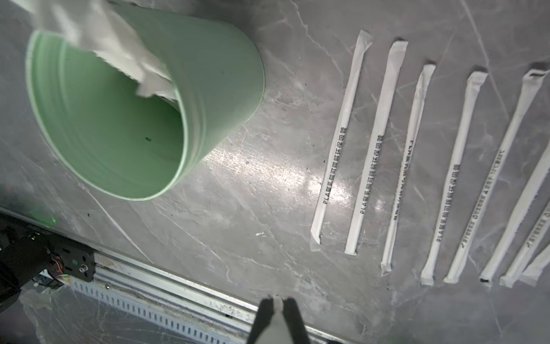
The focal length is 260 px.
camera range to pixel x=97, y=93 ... 188 millimetres
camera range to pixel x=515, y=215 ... 281 millimetres
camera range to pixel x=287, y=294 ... 389 millimetres
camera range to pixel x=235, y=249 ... 378 millimetres
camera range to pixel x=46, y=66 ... 152 millimetres
